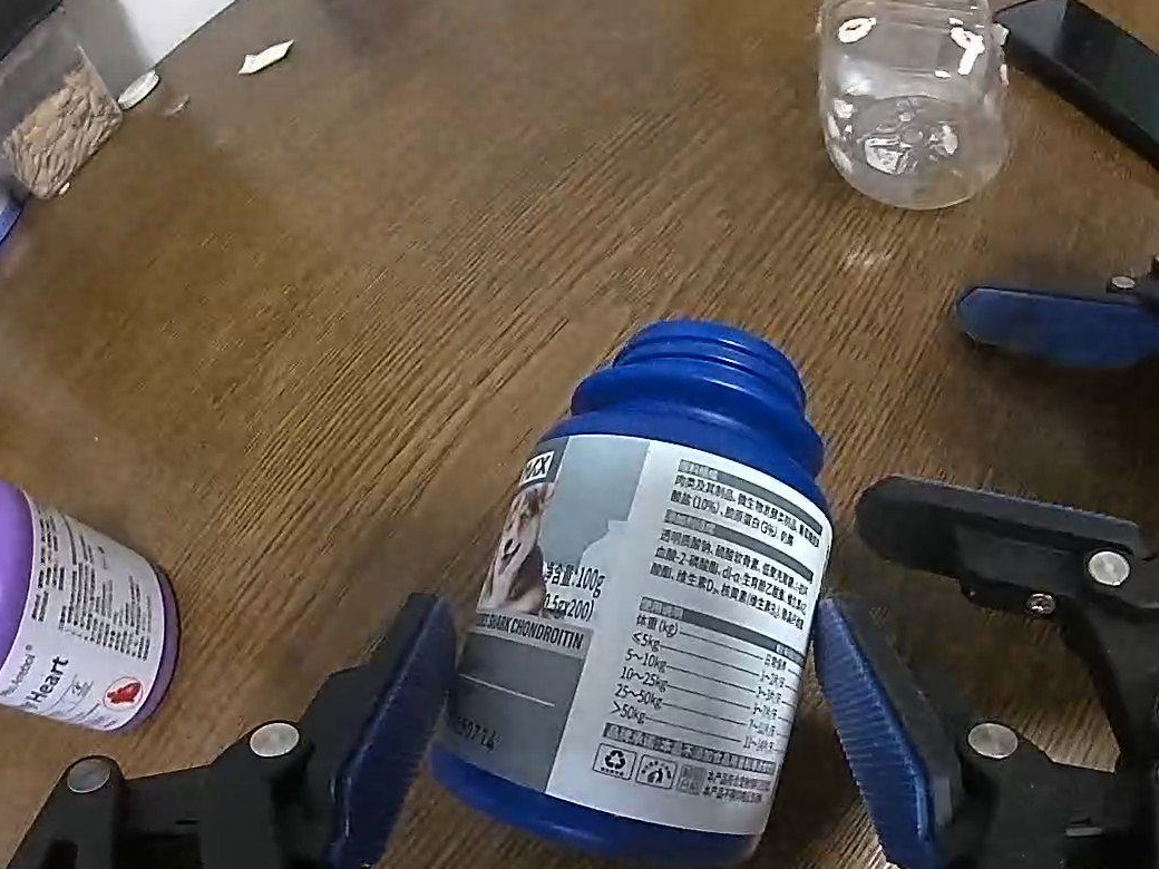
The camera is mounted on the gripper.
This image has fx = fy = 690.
Query: The blue open-mouthed bottle at (649,611) width? No need to be exact.
Result: It's about 2 inches across.
Query: Quick one: depth of the black phone at (1145,104)? No need to be exact.
Result: The depth is 8 inches.
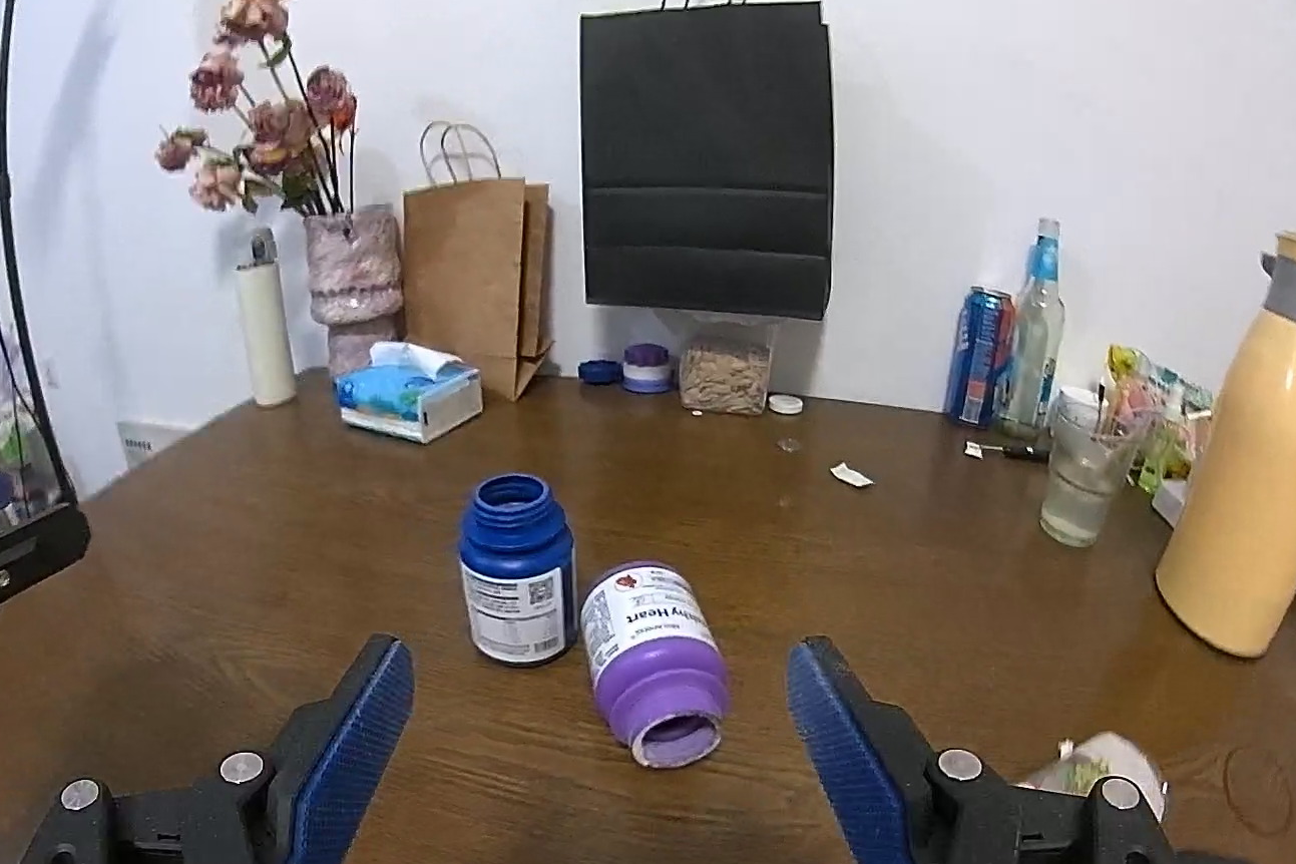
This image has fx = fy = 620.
Query: The blue open-topped bottle at (517,570) width? No need to be exact.
Result: It's about 2 inches across.
Query: Quick one: depth of the wooden table at (811,578)? No need to be exact.
Result: The depth is 16 inches.
